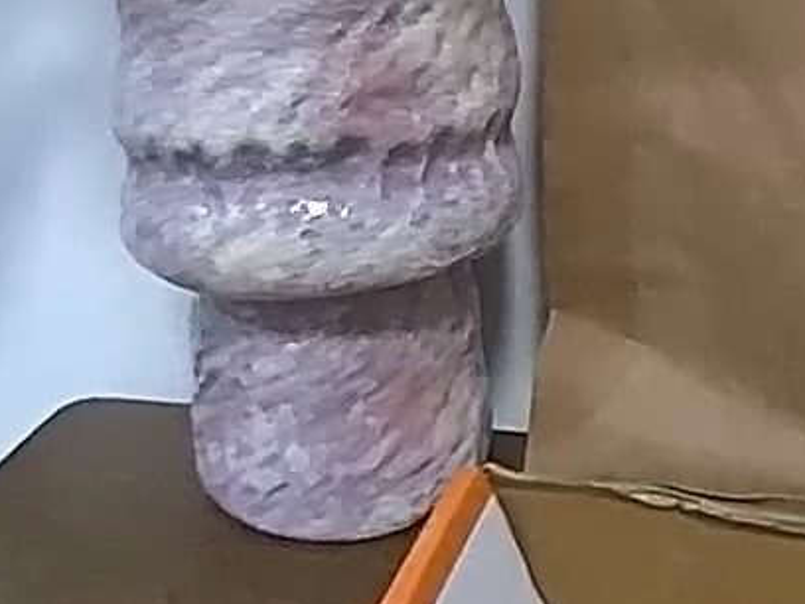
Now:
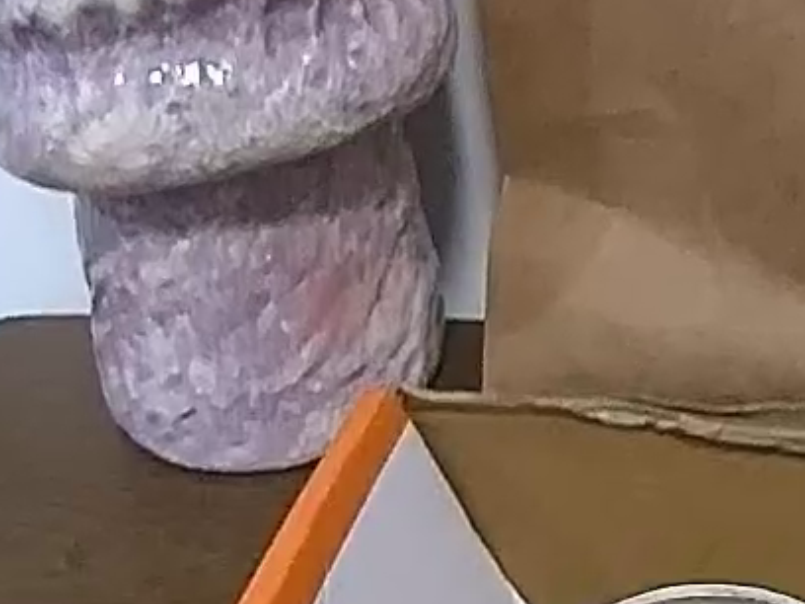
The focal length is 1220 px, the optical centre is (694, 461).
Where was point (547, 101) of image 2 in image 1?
[591, 253]
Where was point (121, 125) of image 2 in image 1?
[260, 243]
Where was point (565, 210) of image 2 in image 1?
[602, 343]
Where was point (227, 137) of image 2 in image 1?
[347, 262]
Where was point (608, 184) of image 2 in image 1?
[639, 325]
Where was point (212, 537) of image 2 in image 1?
[293, 591]
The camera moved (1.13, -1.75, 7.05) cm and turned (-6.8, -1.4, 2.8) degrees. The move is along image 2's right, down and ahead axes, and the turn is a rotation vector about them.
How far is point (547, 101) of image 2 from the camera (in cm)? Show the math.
Match in image 1: (591, 253)
Lens distortion: too large to triangulate
Depth by eye ≈ 31.5 cm
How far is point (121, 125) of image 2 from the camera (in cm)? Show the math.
Match in image 1: (260, 243)
Lens distortion: too large to triangulate
Depth by eye ≈ 24.5 cm
